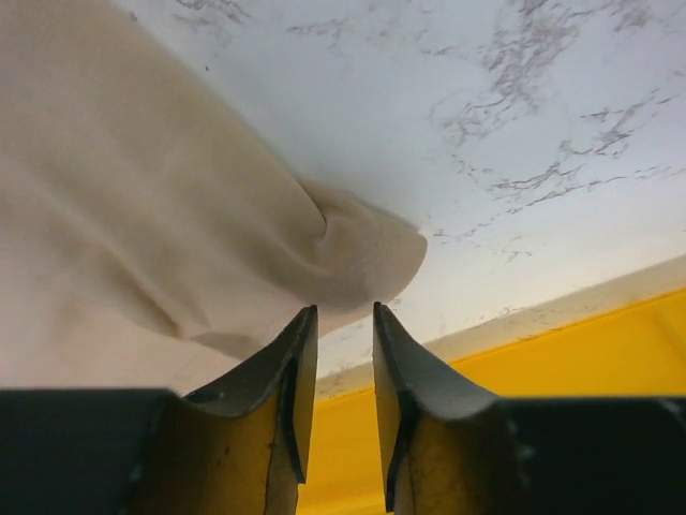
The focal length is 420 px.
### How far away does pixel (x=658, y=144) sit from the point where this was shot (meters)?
Roughly 0.139 meters.

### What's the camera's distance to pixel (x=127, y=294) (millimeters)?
The depth is 167 millimeters.

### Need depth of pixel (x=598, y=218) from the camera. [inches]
Its depth is about 6.3 inches.

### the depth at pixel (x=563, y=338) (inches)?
Approximately 8.1 inches.

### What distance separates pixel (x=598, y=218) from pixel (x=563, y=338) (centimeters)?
Looks like 7.0 centimeters.

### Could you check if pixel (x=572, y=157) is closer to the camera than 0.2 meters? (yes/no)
Yes

